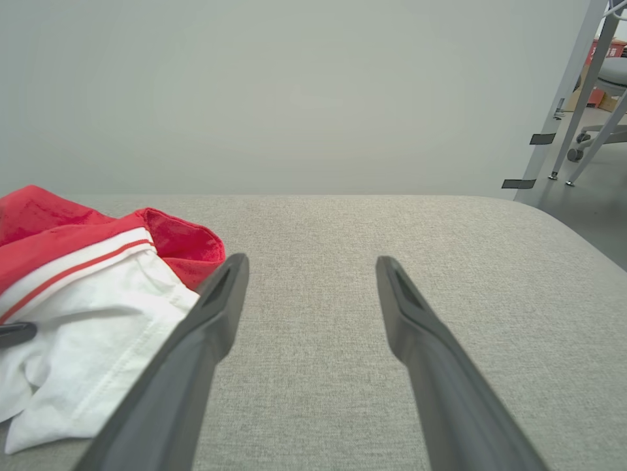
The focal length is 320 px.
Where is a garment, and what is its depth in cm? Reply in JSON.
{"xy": [87, 273], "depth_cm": 19.0}
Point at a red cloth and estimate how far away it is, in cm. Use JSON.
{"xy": [27, 241], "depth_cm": 19.6}
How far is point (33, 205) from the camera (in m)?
0.225
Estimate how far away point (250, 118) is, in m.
0.580
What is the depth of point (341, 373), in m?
0.201
